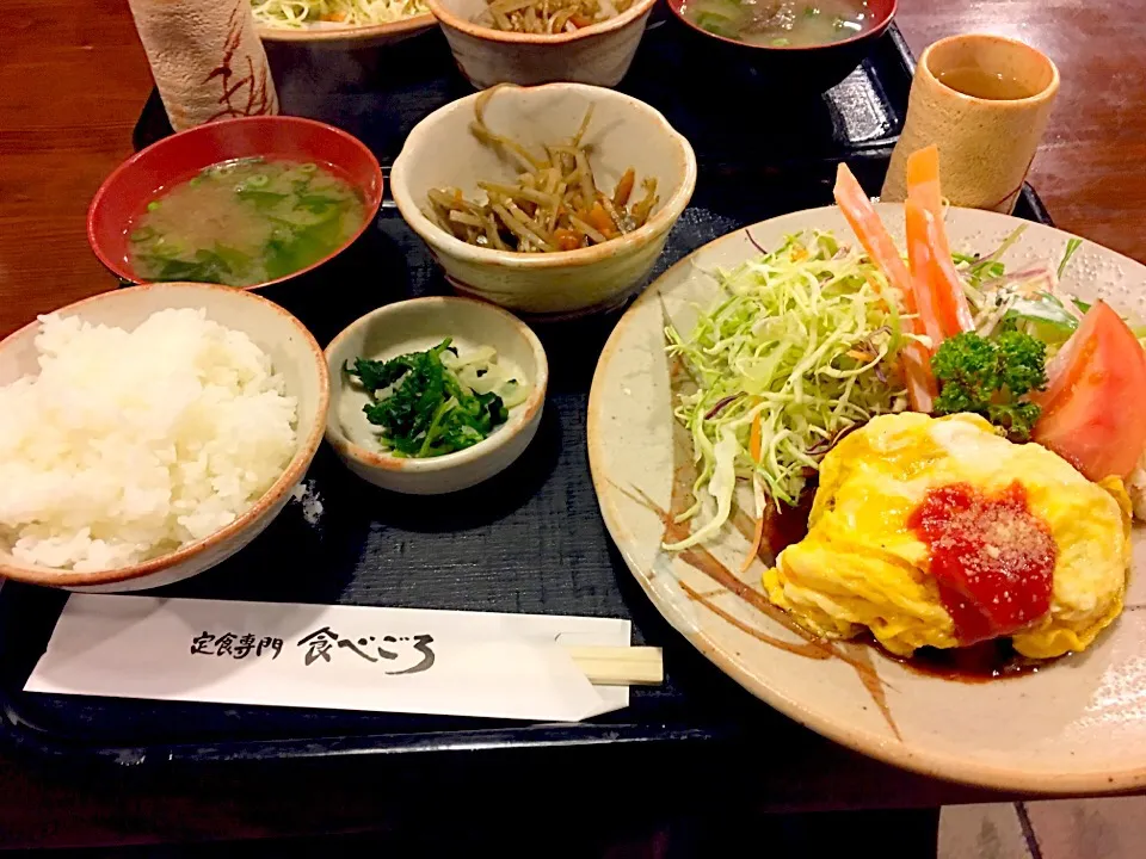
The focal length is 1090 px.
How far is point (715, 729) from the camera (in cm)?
32.9
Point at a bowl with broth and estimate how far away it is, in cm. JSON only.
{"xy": [235, 204], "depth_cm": 44.7}
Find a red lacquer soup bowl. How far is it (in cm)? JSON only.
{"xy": [214, 152], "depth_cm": 45.3}
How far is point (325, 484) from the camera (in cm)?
38.5
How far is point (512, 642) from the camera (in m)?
0.337
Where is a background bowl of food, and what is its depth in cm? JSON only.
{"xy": [555, 201], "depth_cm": 42.3}
